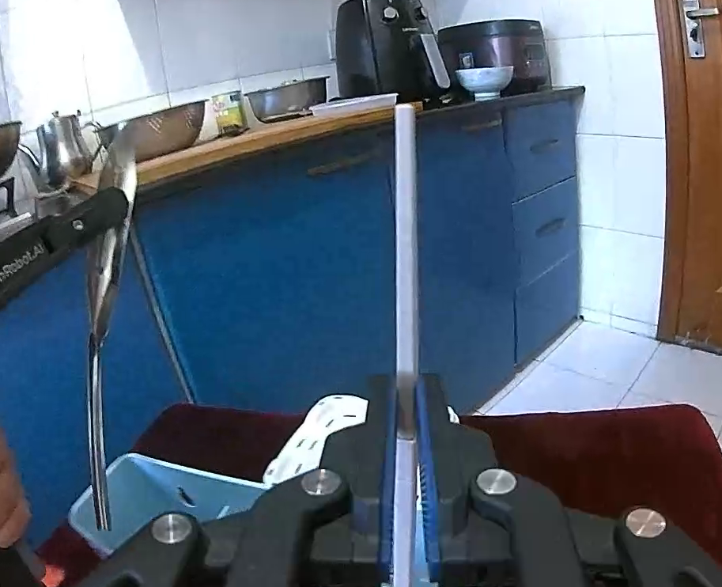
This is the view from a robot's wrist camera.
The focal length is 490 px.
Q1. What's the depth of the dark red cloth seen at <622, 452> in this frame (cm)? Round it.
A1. 35 cm

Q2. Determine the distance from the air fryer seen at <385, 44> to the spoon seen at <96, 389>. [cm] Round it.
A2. 106 cm

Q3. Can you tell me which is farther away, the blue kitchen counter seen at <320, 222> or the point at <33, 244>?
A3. The blue kitchen counter seen at <320, 222>

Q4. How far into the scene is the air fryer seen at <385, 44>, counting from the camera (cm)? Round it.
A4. 104 cm

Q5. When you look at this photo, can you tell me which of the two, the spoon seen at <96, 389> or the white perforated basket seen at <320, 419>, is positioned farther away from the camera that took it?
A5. The white perforated basket

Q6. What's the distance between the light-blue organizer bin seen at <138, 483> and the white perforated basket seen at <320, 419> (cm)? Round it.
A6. 14 cm

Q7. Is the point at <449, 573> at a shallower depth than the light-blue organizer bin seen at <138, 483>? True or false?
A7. True

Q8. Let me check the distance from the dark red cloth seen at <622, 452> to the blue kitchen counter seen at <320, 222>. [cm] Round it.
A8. 60 cm

